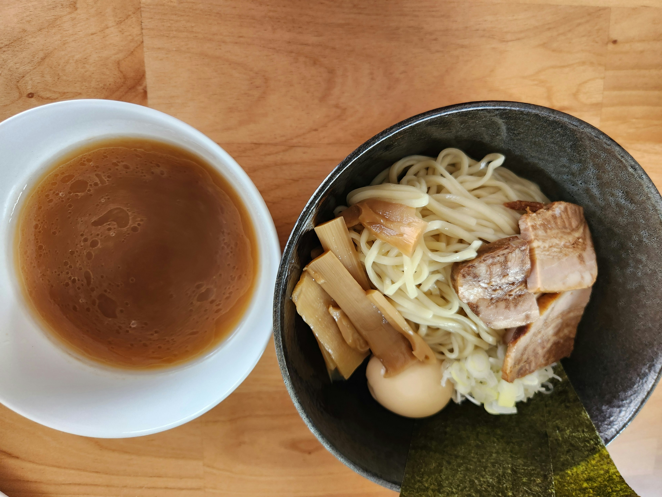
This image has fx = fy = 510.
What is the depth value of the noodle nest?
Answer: 262mm
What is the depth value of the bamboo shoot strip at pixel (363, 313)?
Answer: 254mm
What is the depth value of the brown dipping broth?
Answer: 265mm
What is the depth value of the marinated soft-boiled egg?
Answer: 260mm
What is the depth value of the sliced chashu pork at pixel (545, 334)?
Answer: 264mm
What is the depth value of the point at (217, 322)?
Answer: 269mm
